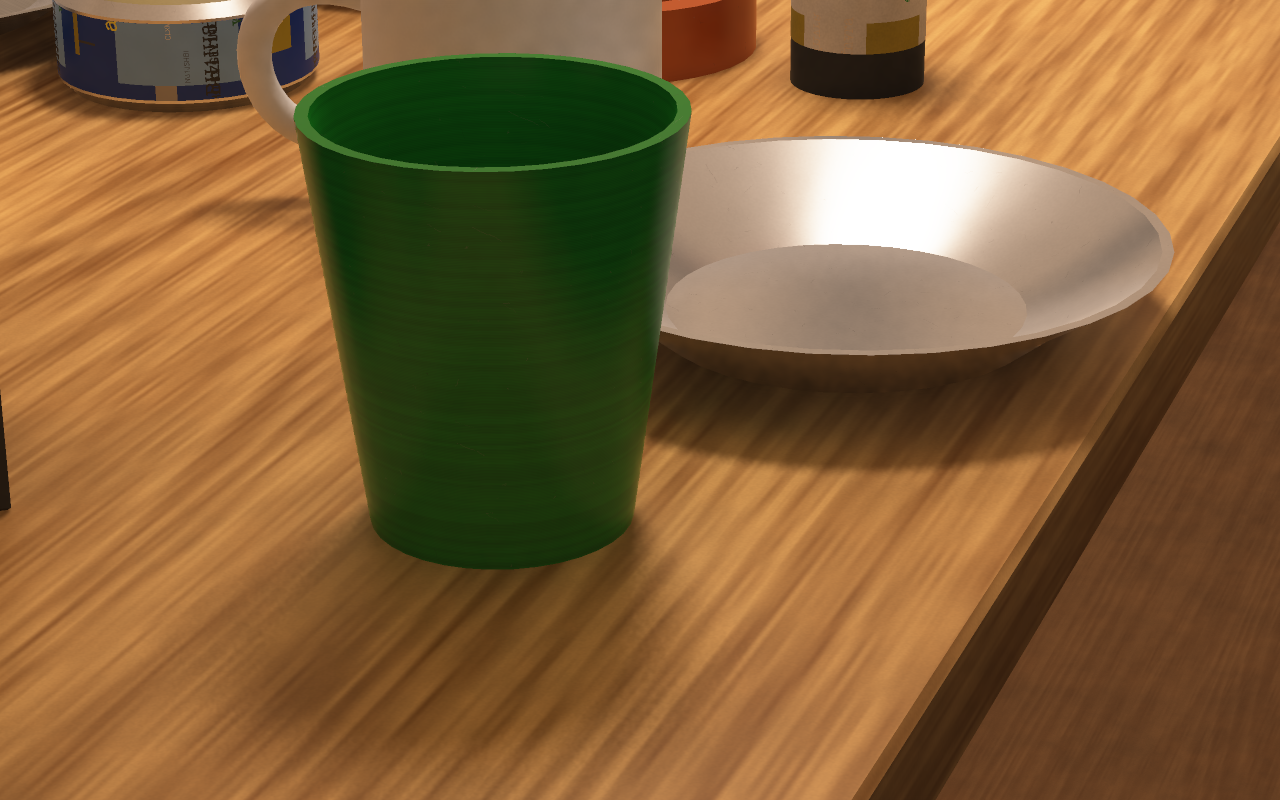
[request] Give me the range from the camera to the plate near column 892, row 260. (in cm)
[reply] Somewhere near 82.2 centimetres.
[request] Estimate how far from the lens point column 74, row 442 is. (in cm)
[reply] The depth is 72.1 centimetres.
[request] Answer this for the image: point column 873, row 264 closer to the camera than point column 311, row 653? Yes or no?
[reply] No.
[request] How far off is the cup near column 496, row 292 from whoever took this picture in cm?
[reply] Depth: 62.2 centimetres.
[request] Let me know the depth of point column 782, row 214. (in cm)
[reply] Close to 84.1 centimetres.
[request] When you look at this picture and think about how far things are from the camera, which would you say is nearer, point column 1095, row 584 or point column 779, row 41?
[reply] Point column 779, row 41, I think.
